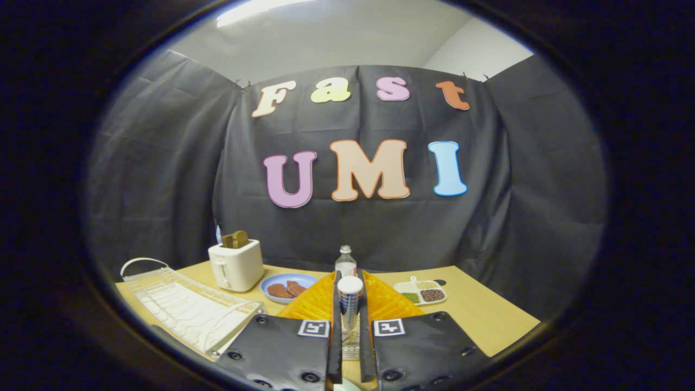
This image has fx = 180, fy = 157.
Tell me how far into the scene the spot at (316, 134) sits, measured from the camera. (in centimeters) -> 85.9
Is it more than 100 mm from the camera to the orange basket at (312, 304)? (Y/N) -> N
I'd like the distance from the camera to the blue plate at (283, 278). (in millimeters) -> 567
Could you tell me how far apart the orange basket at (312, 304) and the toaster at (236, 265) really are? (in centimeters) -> 49.6
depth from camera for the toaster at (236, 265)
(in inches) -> 16.4
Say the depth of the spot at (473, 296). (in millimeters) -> 389
